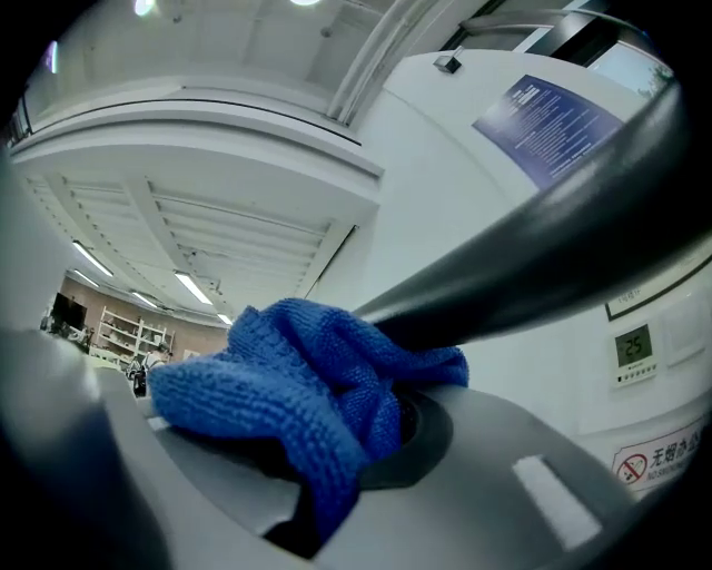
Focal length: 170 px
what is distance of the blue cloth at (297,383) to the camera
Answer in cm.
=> Roughly 6.2 cm.
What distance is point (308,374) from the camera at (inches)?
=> The camera is 2.7 in from point (308,374).
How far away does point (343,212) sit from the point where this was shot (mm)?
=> I'd say 1023 mm.
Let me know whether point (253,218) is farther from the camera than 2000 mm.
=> no
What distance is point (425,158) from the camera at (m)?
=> The camera is 0.621 m from point (425,158).
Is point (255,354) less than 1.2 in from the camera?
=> no
